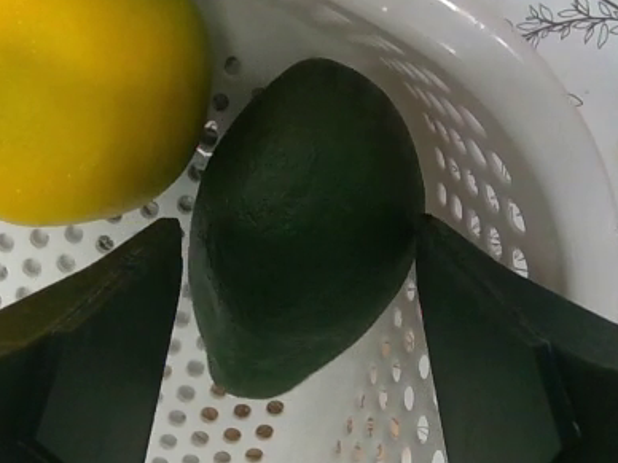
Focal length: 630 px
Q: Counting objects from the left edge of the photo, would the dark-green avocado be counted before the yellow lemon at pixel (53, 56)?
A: No.
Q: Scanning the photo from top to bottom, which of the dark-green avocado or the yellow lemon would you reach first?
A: The yellow lemon.
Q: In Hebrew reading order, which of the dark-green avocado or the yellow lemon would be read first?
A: The dark-green avocado.
